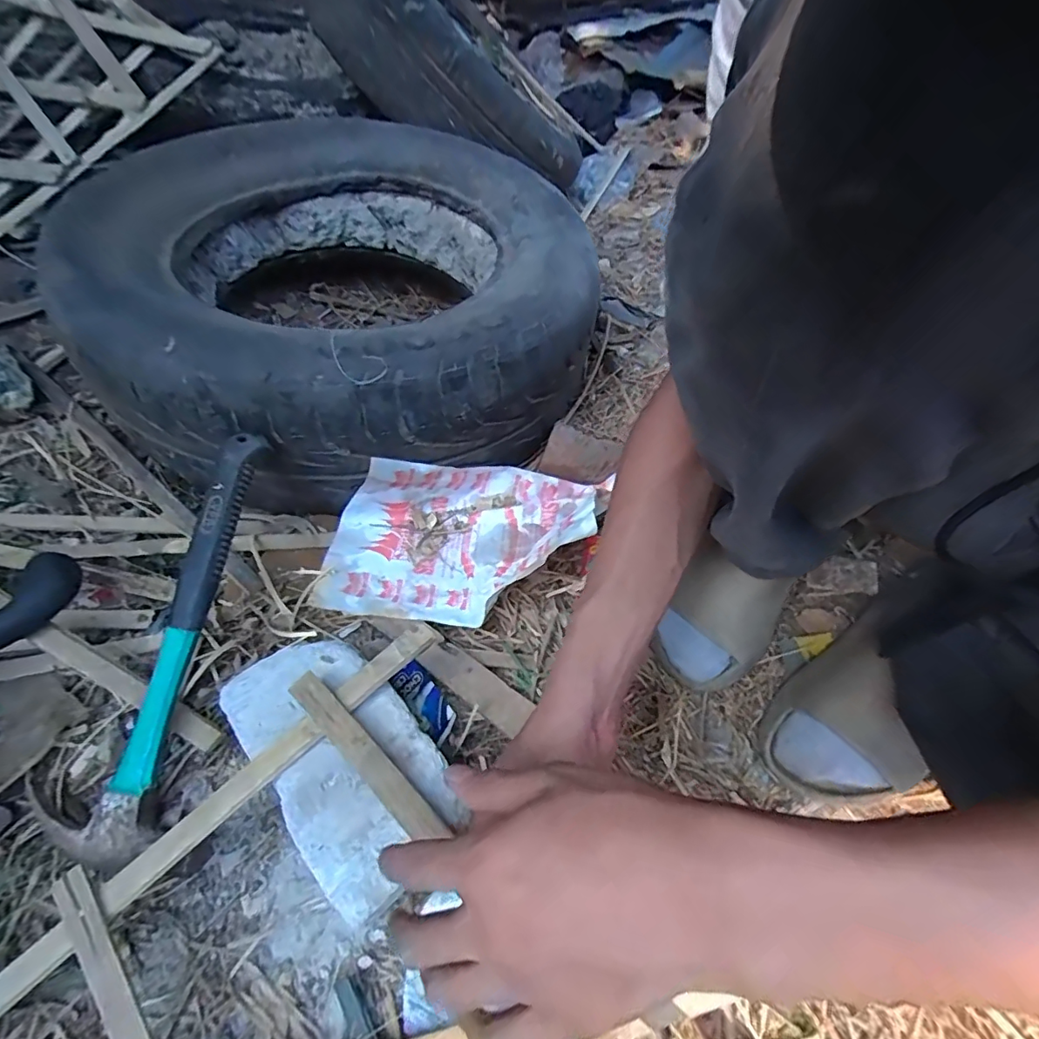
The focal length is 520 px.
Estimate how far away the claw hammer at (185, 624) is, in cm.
41.5
